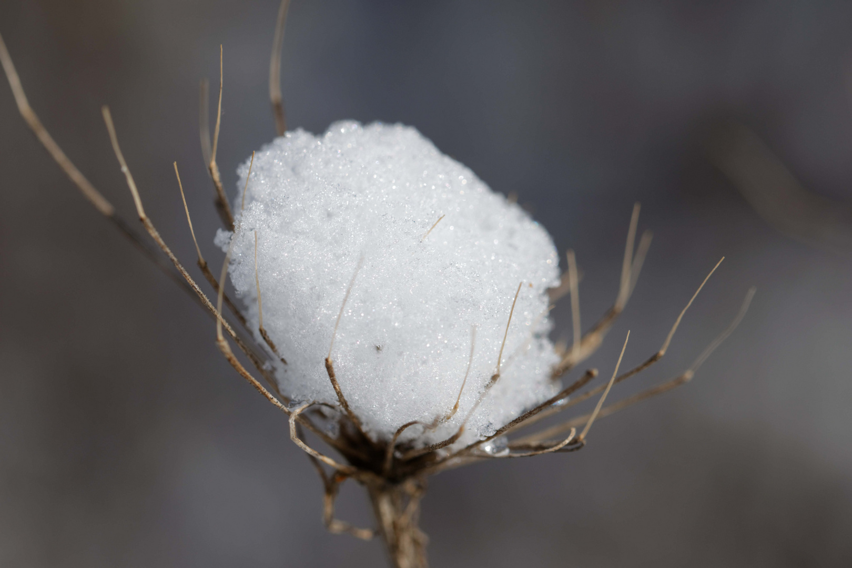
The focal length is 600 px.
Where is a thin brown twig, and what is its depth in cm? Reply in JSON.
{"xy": [181, 266], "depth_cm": 3.5}
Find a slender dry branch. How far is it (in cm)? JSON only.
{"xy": [641, 393], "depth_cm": 4.4}
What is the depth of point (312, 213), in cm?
3.7
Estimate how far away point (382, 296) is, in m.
0.037
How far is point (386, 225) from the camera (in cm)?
3.7
